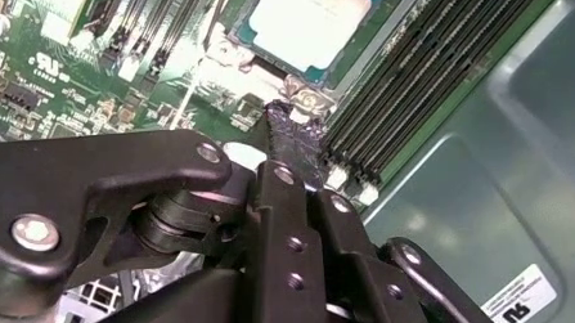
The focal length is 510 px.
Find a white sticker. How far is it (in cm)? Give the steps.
Pixel: (529, 291)
Edges: (508, 285), (533, 316)
Span in the image = √((533 - 508)² + (316 - 285)²) = 40 px
Actual span ≈ 1.4 cm
Distance from the camera = focal length · actual span / span in the image = 510 · 1.4 / 40 = 17.9 cm
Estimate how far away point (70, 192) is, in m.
0.082
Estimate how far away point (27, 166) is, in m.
0.082
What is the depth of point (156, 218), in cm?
10.8
